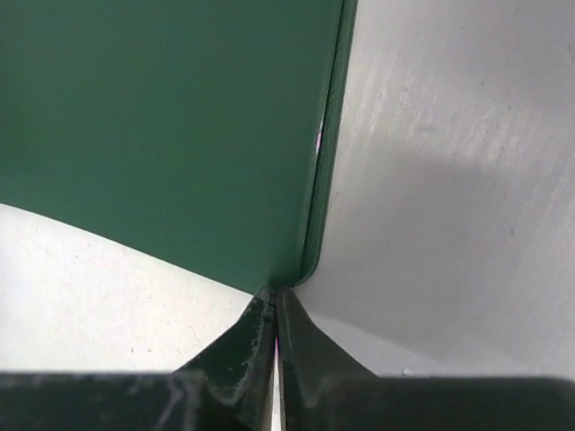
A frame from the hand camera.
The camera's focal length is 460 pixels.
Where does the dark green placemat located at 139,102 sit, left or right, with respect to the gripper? left
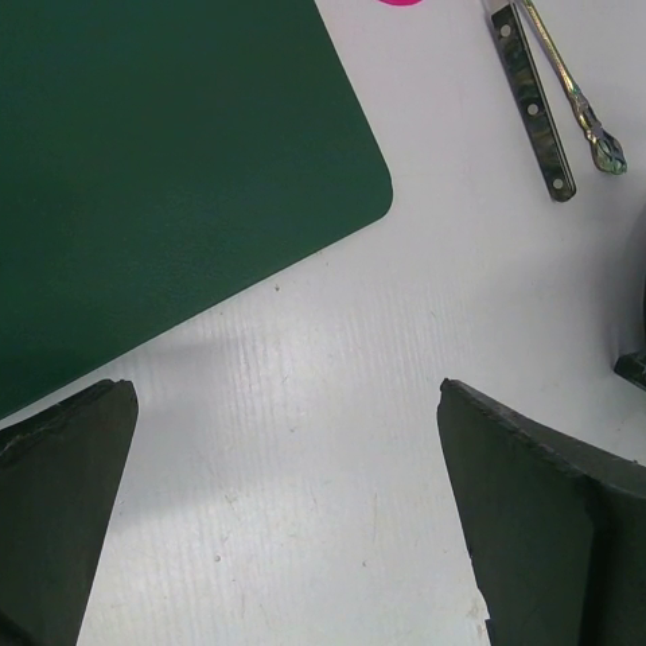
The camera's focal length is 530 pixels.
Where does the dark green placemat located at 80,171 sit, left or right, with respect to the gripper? left
